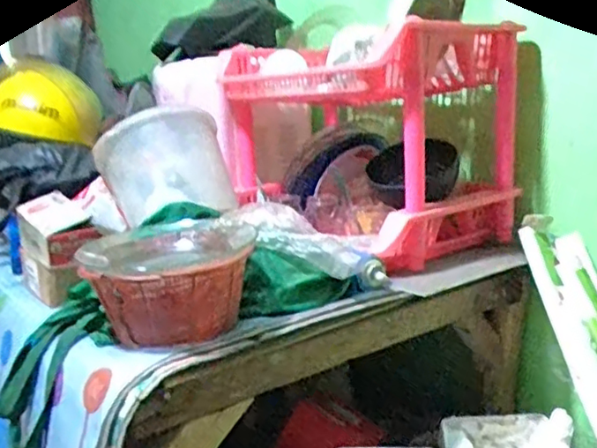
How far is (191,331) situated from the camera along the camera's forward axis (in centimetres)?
69.5

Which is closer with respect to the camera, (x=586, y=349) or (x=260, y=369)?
(x=260, y=369)

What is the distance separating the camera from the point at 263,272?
80.0 cm

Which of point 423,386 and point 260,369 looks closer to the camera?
point 260,369

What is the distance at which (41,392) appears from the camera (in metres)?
0.742

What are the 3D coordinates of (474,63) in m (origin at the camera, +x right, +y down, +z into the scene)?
(0.278, -0.254, 0.987)

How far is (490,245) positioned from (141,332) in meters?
0.600

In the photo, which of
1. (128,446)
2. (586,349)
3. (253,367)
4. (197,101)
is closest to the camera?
(128,446)

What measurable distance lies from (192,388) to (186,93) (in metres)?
0.678

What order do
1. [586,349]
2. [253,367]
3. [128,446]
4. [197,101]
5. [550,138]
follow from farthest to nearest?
[197,101] > [550,138] > [586,349] > [253,367] > [128,446]

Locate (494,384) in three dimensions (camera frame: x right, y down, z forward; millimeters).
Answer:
(337, 277, 1078)

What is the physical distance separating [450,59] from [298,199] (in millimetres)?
341

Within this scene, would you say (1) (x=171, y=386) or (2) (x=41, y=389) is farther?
(2) (x=41, y=389)

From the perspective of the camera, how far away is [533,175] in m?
1.012

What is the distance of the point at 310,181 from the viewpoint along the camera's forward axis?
1.126m

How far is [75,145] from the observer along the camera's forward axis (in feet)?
3.287

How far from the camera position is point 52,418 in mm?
719

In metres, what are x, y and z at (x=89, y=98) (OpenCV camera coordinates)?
(-0.376, -0.226, 1.124)

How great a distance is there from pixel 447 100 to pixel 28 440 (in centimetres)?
85.7

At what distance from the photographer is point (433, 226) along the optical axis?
936 millimetres

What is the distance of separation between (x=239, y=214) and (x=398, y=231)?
8.76 inches

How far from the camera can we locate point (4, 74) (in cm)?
122.5

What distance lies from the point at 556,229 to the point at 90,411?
2.417 ft
